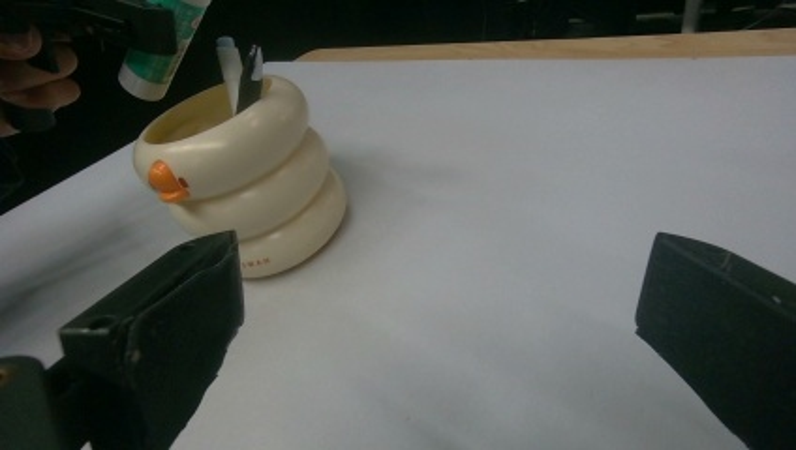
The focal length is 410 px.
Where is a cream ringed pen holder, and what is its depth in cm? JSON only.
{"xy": [239, 173], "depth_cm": 20.7}
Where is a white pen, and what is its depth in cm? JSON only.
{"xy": [229, 64], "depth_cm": 24.7}
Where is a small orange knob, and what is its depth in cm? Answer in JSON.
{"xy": [169, 184], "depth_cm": 19.9}
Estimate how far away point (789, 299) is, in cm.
6.1
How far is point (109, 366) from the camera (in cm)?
5.5
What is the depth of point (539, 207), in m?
0.239
